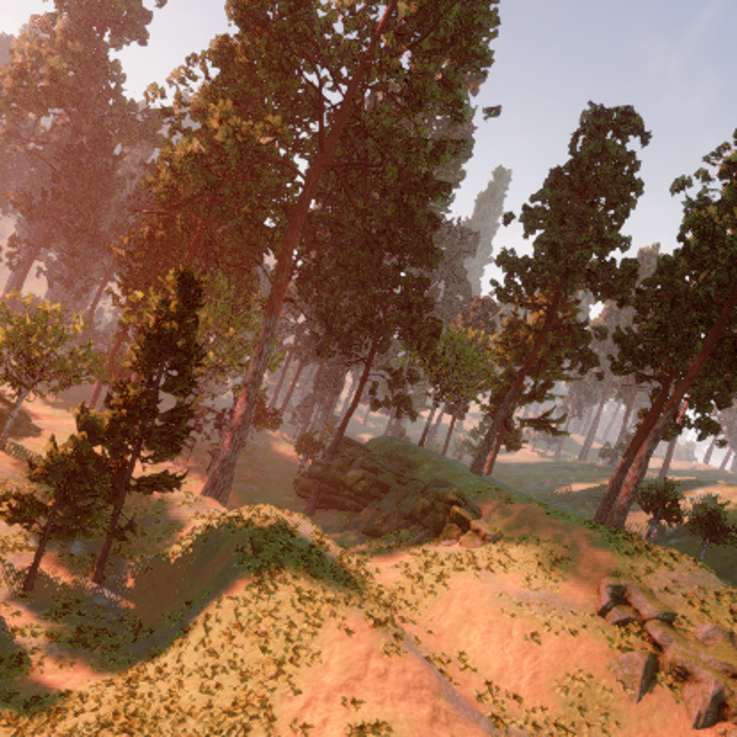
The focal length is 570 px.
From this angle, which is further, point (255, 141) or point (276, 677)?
point (255, 141)

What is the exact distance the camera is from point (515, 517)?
1287 inches

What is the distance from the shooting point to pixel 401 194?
4415 cm

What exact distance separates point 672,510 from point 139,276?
49734mm

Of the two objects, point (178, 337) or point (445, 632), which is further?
point (178, 337)

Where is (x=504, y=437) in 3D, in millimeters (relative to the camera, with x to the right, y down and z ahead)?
(14087, 7331, 59749)

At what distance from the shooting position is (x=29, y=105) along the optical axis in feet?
235

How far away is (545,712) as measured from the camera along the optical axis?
71.8 ft

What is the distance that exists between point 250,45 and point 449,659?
1749 inches

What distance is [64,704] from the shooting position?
18.5m

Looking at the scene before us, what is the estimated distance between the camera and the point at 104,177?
6951 centimetres

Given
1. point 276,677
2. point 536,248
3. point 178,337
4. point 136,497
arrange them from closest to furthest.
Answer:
point 276,677 < point 178,337 < point 136,497 < point 536,248

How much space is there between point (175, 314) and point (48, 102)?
58.7 meters

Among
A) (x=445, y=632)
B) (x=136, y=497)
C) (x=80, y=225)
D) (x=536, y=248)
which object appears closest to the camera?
(x=445, y=632)

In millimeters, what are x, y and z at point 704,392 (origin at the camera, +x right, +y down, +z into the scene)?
(22421, 1745, 39094)

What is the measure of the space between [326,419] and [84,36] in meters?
54.6

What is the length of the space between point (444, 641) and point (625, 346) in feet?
84.3

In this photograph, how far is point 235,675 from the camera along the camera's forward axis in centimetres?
1927

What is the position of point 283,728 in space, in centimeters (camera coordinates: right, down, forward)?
(-266, 1129, 1715)

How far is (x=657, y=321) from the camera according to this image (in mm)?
38152

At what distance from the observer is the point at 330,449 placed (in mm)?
48612

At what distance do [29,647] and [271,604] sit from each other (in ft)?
31.5
